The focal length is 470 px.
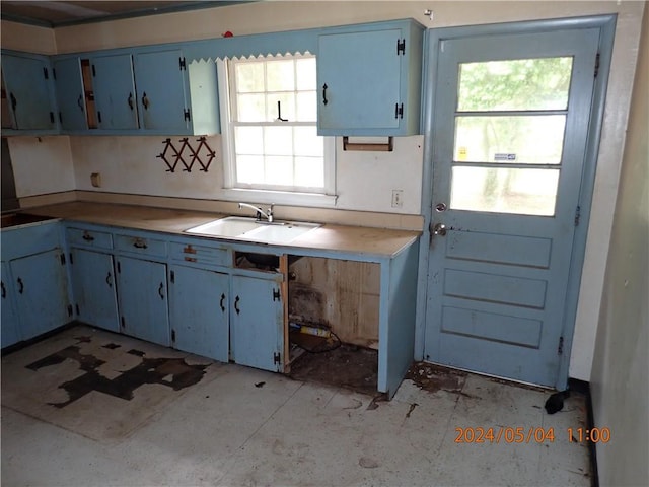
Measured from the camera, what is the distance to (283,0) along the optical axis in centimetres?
312

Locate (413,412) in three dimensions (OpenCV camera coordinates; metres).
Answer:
(0.51, 0.97, 2.67)

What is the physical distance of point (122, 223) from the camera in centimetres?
342

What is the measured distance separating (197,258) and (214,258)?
5.8 inches

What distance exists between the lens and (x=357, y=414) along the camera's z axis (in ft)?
8.72

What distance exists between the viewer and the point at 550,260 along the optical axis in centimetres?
273

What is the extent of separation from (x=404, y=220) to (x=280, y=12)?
5.38 feet

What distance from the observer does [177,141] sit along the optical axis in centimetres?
379

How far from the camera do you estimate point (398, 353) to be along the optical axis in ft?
9.37

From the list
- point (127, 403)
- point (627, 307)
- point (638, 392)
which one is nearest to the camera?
point (638, 392)

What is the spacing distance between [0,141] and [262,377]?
2.91m

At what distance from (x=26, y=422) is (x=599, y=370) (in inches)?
122

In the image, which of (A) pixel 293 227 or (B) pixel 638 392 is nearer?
(B) pixel 638 392

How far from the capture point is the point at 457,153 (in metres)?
2.84

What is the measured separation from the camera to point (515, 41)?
2.56 m

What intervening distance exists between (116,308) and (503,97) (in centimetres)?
307

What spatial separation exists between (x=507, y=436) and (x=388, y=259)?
1122 millimetres

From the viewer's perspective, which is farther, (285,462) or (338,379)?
(338,379)

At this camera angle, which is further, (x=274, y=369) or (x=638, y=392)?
(x=274, y=369)

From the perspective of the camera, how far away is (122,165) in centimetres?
412

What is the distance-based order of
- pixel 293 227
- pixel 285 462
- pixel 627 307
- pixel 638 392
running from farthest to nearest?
pixel 293 227
pixel 285 462
pixel 627 307
pixel 638 392

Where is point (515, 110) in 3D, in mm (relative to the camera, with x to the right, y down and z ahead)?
(1083, -755, 2635)

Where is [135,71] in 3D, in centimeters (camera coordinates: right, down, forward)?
(-141, -128, 348)
